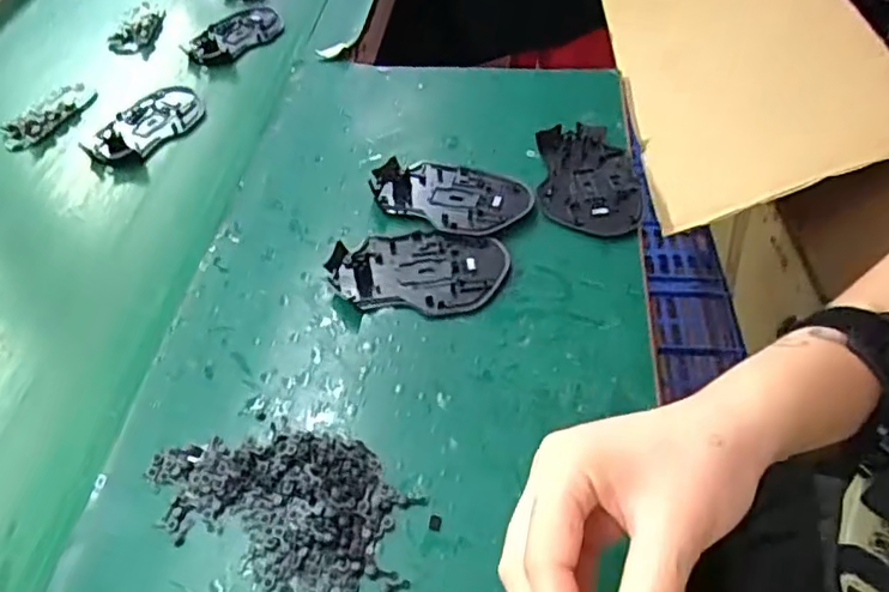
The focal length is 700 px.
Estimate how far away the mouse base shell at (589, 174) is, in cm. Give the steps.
Edges: (591, 124), (591, 236)
True span ≈ 8.3 cm
Apparent span = 236 − 124 = 112 px
Distance = focal length × true span ÷ apparent span = 700 × 8.3 ÷ 112 = 51.9 cm
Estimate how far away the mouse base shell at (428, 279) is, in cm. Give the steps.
Edges: (324, 264), (507, 281)
True span ≈ 12.2 cm
Apparent span = √((507 − 324)² + (281 − 264)²) = 184 px
Distance = focal length × true span ÷ apparent span = 700 × 12.2 ÷ 184 = 46.4 cm
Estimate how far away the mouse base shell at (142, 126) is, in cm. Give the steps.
Edges: (92, 159), (198, 95)
True span ≈ 10.9 cm
Apparent span = √((198 − 92)² + (159 − 95)²) = 124 px
Distance = focal length × true span ÷ apparent span = 700 × 10.9 ÷ 124 = 61.5 cm
